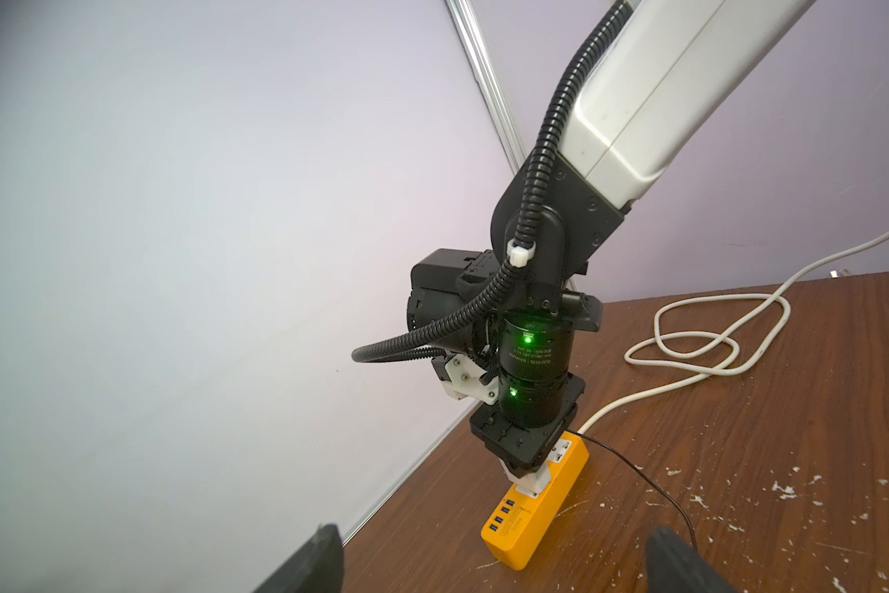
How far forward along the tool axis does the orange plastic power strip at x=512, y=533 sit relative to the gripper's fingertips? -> Approximately 17.1 centimetres.
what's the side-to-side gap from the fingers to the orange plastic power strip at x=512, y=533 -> 2.2 centimetres right.
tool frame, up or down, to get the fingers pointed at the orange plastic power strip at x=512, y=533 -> Down.
